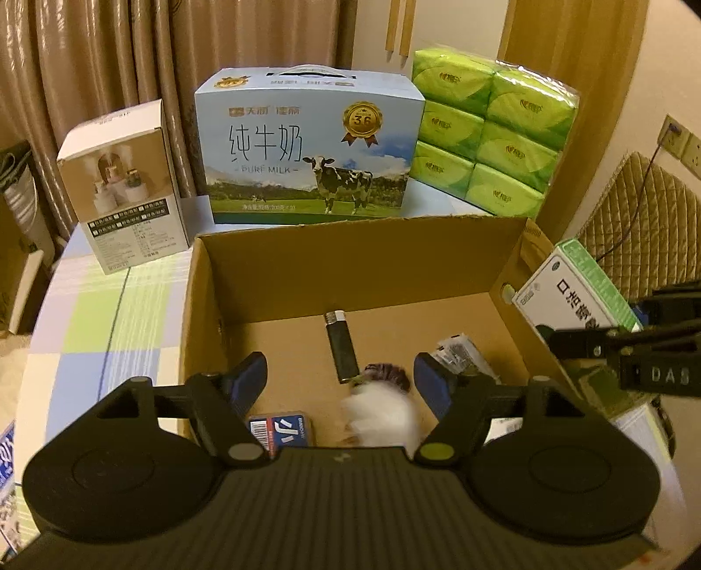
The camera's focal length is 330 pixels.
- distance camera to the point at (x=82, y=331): 31cm
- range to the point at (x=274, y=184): 41cm
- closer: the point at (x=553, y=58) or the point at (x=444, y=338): The point at (x=444, y=338)
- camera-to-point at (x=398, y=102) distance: 33cm
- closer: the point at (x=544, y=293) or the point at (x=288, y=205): The point at (x=544, y=293)
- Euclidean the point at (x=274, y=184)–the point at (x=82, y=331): 32cm
